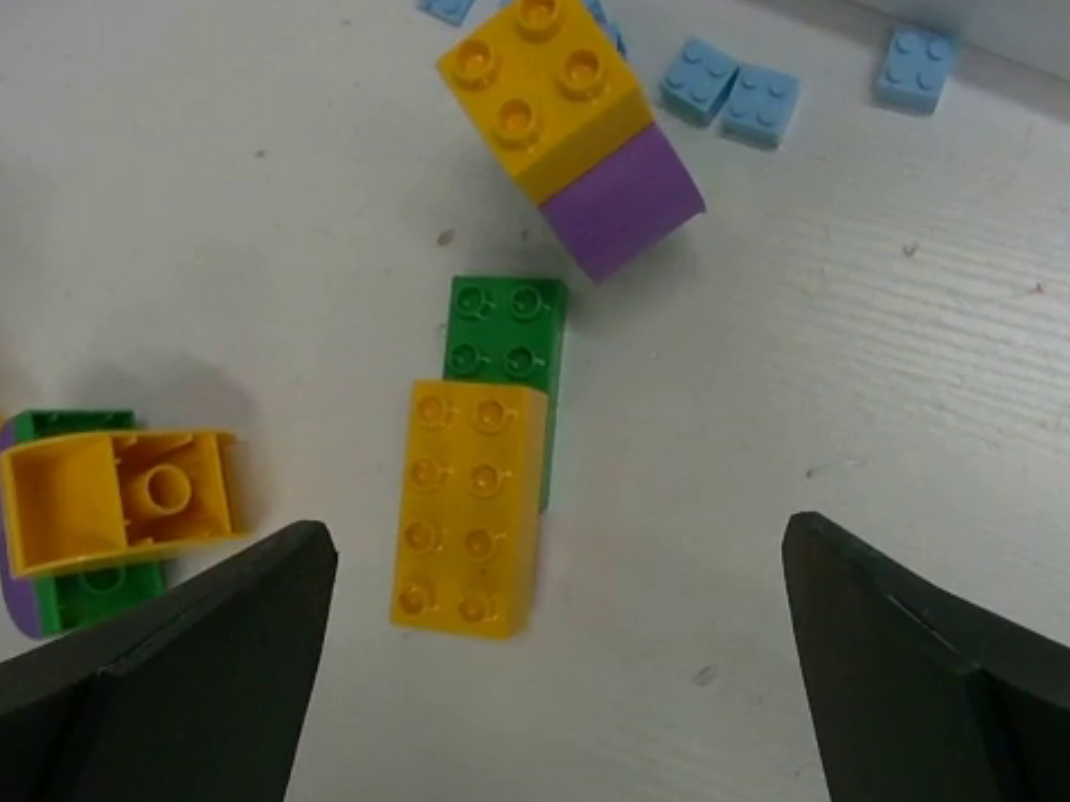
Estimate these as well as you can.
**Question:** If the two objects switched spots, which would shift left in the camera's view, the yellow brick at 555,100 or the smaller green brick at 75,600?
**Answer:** the yellow brick

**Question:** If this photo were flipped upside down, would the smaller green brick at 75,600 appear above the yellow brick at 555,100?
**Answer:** yes

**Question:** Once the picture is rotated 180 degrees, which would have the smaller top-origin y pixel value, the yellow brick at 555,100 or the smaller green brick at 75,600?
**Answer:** the smaller green brick

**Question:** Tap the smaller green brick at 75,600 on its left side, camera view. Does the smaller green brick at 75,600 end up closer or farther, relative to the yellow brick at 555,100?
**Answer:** closer

